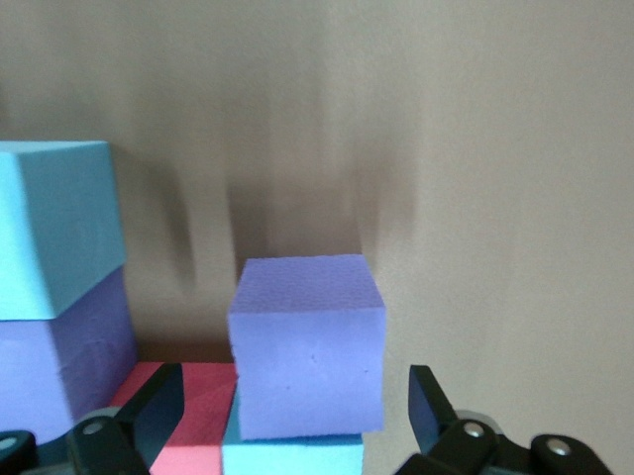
In the camera picture, the jaws need to travel toward the light blue block at column 60, row 223 by going up.
In the camera picture, the jaws need to travel toward the pink block at column 190, row 452 by going down.
In the camera picture, the jaws need to travel toward the purple block at column 307, row 316 by going up.
The lateral offset of the purple block at column 307, row 316 from the gripper fingertips is 0.6 centimeters right.
